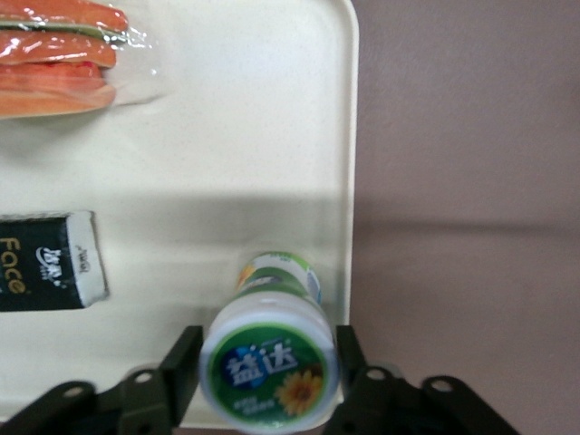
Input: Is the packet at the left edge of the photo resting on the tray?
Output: Yes, the packet is resting on the tray.
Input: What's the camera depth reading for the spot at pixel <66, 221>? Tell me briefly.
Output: It's roughly 18.6 centimetres from the lens.
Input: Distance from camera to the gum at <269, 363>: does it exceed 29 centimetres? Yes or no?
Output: no
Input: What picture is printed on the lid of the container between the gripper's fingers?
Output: A yellow flower
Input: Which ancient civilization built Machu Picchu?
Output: The Inca civilization
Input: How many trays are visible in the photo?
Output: There is one tray visible.
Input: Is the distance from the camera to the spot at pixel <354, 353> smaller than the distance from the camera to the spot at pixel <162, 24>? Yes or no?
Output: yes
